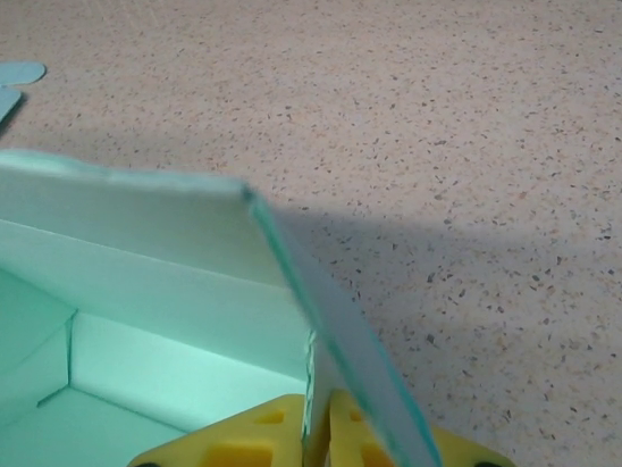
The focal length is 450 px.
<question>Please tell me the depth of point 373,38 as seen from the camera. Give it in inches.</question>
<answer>Close to 13.9 inches.</answer>
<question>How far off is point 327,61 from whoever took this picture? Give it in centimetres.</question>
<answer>I'd say 34.4 centimetres.</answer>
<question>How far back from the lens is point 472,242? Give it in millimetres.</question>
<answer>About 223 millimetres from the camera.</answer>
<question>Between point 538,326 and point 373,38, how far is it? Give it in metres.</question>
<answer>It comes to 0.257 metres.</answer>
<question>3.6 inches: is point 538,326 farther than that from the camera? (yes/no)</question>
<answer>yes</answer>
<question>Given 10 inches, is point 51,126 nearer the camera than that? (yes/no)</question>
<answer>no</answer>
